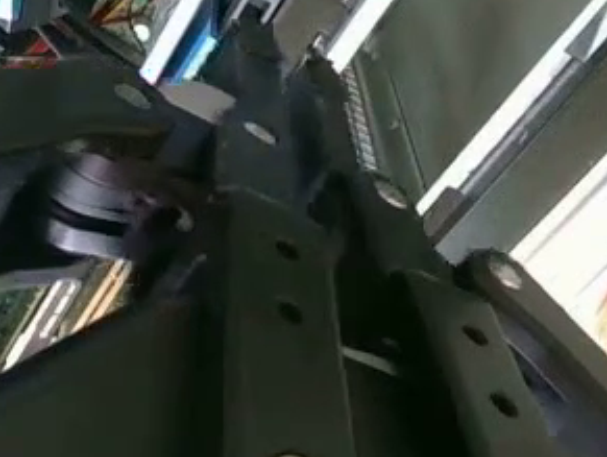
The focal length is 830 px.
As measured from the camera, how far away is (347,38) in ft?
0.672

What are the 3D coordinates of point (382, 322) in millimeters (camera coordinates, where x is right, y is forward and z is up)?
(10, 107, -12)

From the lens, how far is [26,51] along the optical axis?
0.974ft

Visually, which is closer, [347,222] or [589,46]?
[347,222]

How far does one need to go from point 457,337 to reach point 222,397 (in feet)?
0.114

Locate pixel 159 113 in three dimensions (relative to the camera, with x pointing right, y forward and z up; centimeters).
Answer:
(-2.0, 11.2, 1.6)

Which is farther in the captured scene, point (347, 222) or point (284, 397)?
point (347, 222)

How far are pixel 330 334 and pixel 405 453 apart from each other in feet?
0.045

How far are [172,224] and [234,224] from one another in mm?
20

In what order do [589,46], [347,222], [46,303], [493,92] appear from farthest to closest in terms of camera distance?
[46,303] → [493,92] → [589,46] → [347,222]

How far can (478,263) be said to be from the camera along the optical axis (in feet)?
0.399

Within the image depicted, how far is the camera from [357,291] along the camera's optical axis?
0.373 feet

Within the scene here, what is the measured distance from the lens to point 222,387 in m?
0.071

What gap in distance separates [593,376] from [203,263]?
5.2 cm

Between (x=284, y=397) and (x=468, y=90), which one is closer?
(x=284, y=397)

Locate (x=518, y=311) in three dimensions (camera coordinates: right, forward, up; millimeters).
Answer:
(28, 116, -11)

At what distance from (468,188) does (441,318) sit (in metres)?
0.126

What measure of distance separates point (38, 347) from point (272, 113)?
27.1 centimetres

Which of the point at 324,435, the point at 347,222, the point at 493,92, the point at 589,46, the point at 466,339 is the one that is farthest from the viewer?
the point at 493,92

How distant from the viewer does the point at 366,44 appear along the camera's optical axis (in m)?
0.363

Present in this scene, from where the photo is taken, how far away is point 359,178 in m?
0.129

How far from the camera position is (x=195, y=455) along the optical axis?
0.229 feet

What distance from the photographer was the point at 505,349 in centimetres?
9.7
